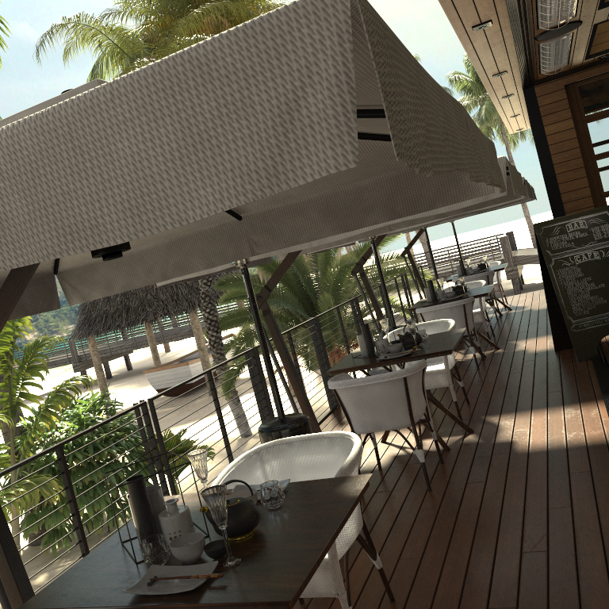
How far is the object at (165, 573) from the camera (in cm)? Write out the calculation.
Edges: (125, 591), (218, 562)
Real span: about 28.6 cm
Apparent span = sqrt((218 - 125)^2 + (591 - 562)^2) = 97 px
Focal length: about 700 px
Distance from the camera = focal length * real span / apparent span = 700 * 28.6 / 97 = 206.4 cm
